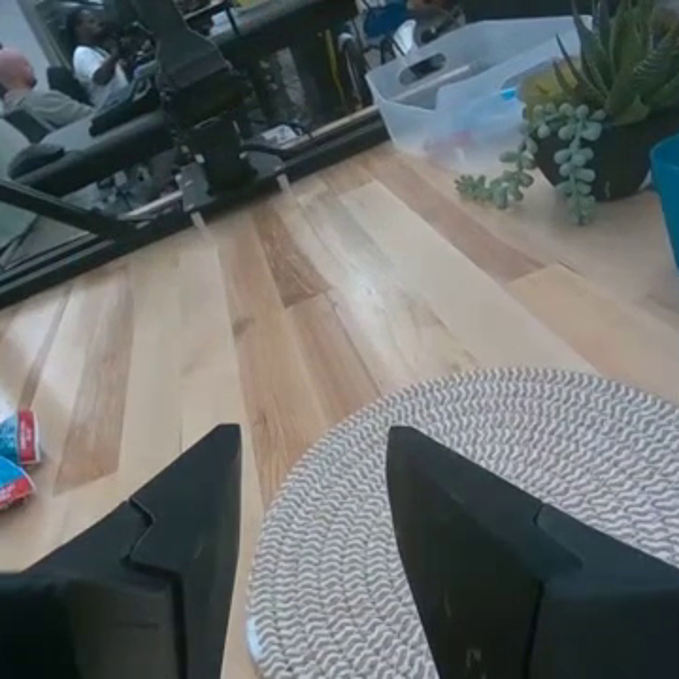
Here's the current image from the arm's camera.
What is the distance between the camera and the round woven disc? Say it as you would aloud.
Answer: twenty-five centimetres
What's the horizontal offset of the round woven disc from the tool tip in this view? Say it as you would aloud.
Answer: right: twelve centimetres
